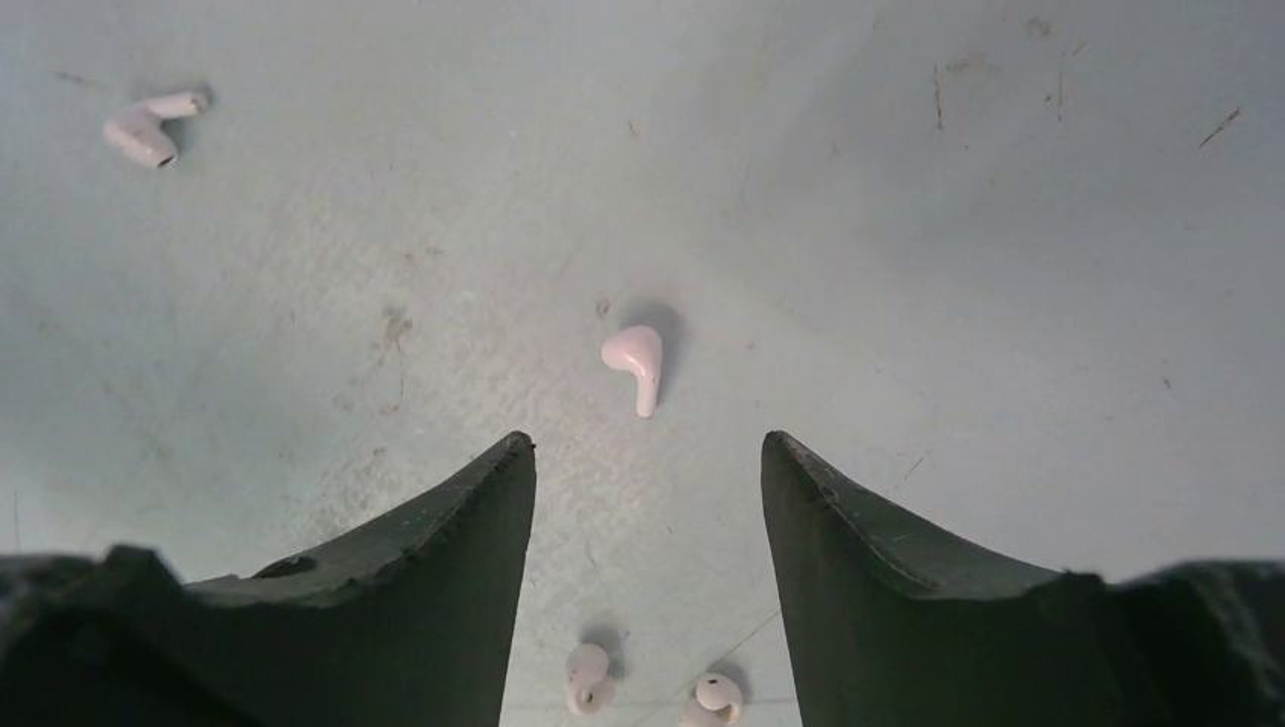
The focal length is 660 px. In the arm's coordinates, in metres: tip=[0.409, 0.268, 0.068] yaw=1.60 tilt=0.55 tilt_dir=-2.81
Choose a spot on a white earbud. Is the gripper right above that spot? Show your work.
White earbud: at (631, 349)
Spot straight below the gripper: (680, 354)
Error right in the image ≈ -0.013 m
Error up in the image ≈ 0.005 m
Image right, in the arm's axes = (cos(yaw), sin(yaw)) = (cos(1.60), sin(1.60)) = (-0.029, 1.000)
Image up, in the arm's axes = (-sin(yaw), cos(yaw)) = (-1.000, -0.029)
Move = error right · image right + error up · image up = -0.013 · (-0.029, 1.000) + 0.005 · (-1.000, -0.029) = (-0.005, -0.013) m
New position = tip + move = (0.409, 0.268) + (-0.005, -0.013) = (0.404, 0.255) m
Length of the move = √((-0.005)² + (-0.013)²) = 0.014 m
Lined up (within 0.02 m)? 0.014 < 0.02, so yes
